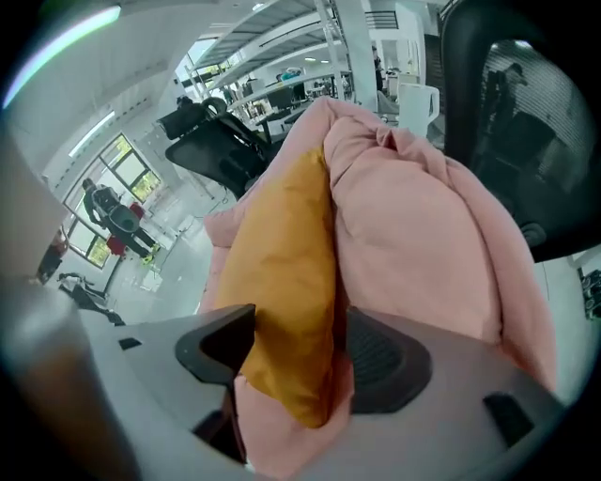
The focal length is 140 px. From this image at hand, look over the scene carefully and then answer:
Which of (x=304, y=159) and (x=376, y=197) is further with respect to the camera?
(x=304, y=159)

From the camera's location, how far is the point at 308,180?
215 mm

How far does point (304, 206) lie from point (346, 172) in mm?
70

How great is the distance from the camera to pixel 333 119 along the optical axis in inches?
9.98

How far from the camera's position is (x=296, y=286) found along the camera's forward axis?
134 millimetres

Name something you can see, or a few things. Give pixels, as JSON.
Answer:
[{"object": "pink cushion", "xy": [412, 236]}]

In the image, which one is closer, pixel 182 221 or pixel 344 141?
pixel 344 141

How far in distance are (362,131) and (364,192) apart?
0.390ft

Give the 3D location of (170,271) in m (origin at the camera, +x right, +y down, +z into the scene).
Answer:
(-2.190, 0.545, 1.865)

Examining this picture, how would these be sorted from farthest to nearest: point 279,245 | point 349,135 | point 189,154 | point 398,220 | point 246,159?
point 246,159
point 189,154
point 349,135
point 279,245
point 398,220

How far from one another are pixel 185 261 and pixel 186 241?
0.390 meters

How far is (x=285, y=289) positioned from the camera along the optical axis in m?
0.131

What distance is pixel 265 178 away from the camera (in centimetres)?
46.0

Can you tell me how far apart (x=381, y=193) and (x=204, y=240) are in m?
2.330

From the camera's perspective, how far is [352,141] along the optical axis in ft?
0.566

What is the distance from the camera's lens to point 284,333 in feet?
0.366

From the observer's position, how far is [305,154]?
271mm

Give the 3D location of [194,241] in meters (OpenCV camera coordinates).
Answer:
(-1.683, 0.049, 1.961)
